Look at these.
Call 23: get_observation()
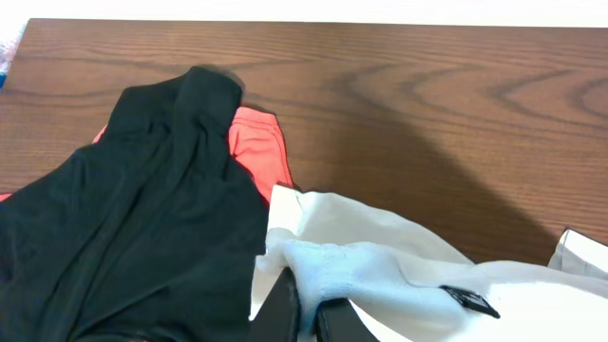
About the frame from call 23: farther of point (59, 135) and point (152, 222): point (59, 135)
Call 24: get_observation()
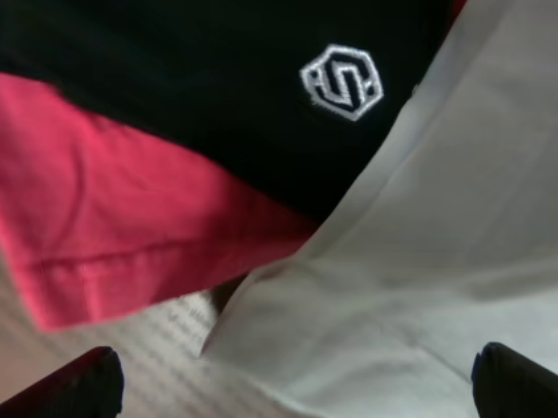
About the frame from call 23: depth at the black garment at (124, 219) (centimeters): 38
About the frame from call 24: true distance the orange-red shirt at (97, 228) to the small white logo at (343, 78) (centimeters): 8
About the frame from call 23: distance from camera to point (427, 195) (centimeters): 37
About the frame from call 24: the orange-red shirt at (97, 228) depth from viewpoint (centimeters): 12
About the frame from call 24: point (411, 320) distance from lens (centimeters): 12
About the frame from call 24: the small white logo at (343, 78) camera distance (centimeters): 11
